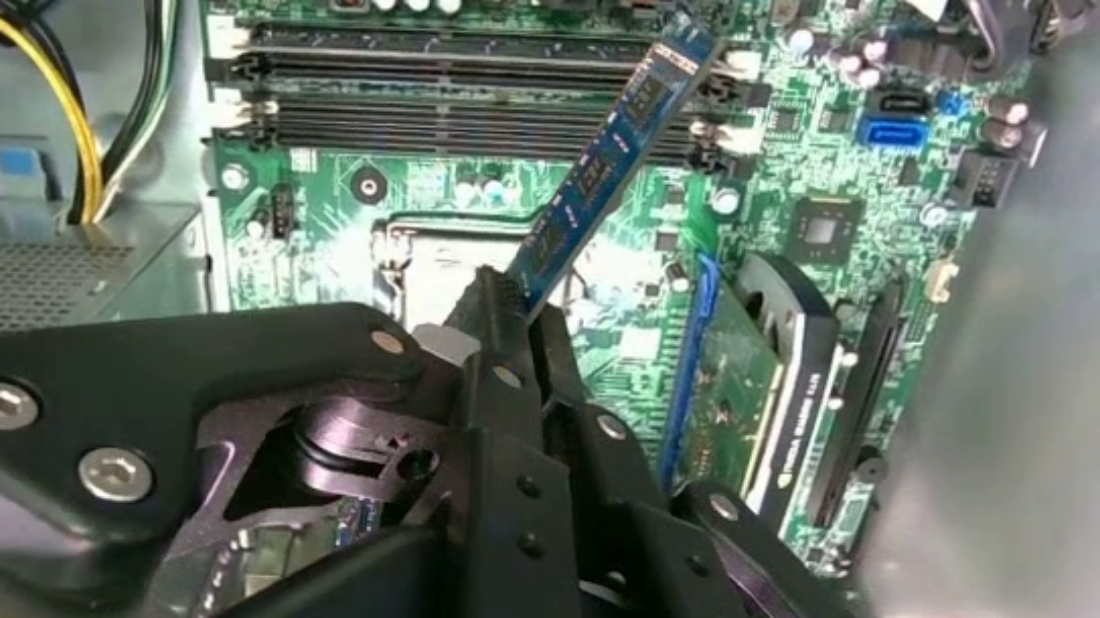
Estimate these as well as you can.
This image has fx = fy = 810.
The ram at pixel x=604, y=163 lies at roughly 0.162 m from the camera.
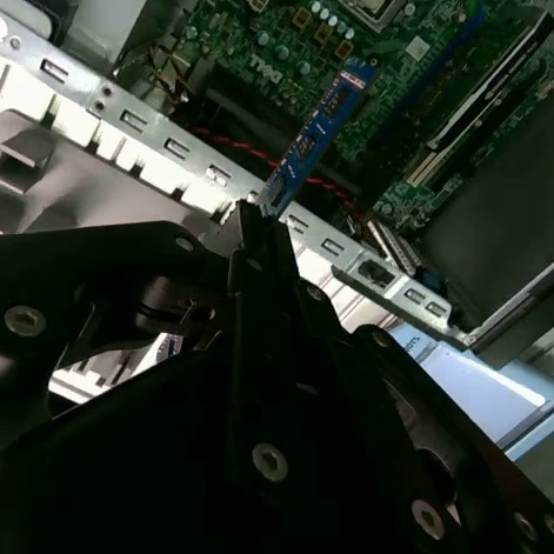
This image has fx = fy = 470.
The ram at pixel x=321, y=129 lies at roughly 0.151 m from the camera.
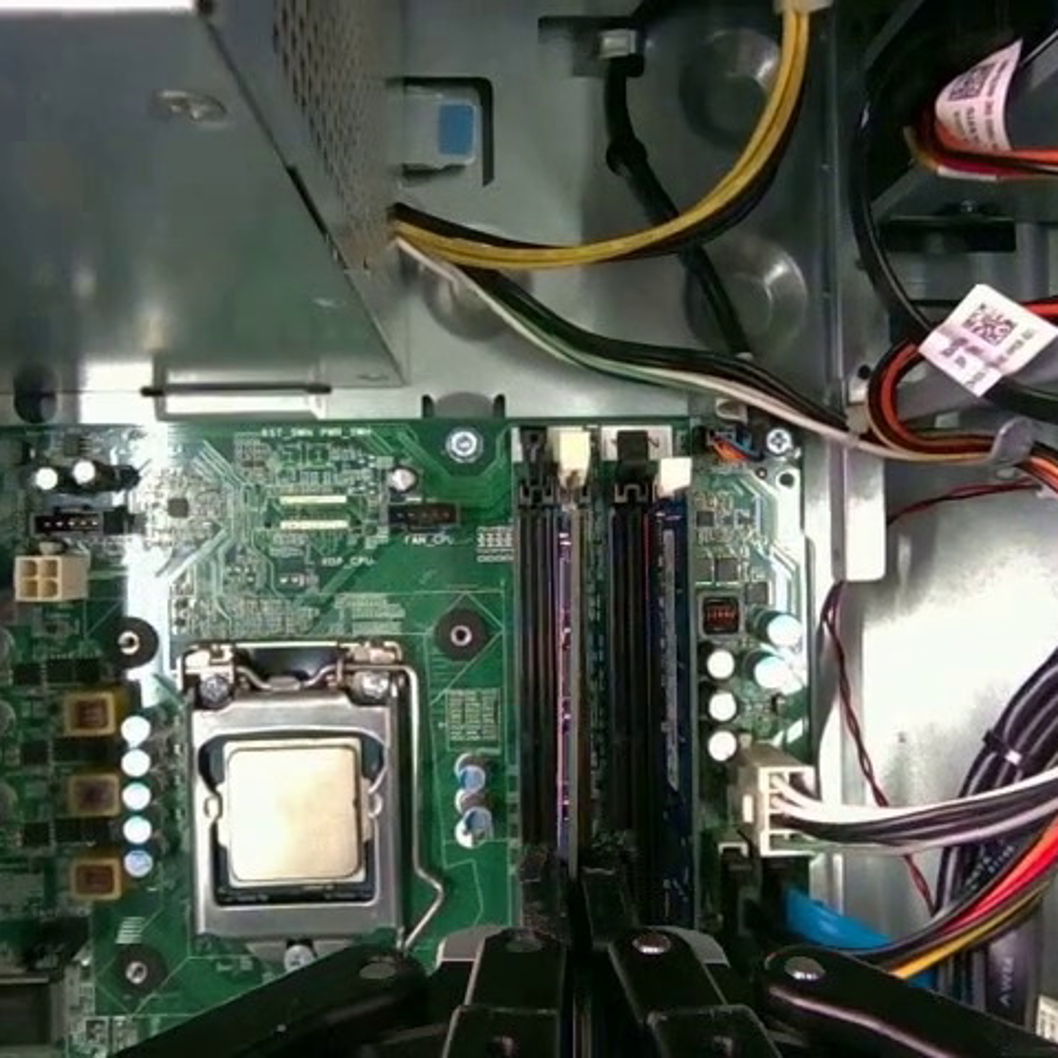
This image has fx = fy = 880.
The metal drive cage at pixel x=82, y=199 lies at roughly 0.091 m from the camera.
